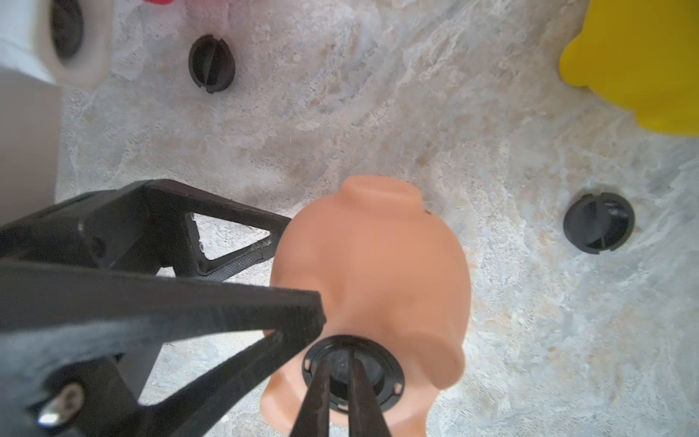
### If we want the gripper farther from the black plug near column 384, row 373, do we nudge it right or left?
Left

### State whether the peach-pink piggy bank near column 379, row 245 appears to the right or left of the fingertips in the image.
Right

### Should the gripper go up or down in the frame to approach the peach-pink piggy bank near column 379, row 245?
Up

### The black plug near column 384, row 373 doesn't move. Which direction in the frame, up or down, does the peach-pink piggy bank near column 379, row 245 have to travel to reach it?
Down

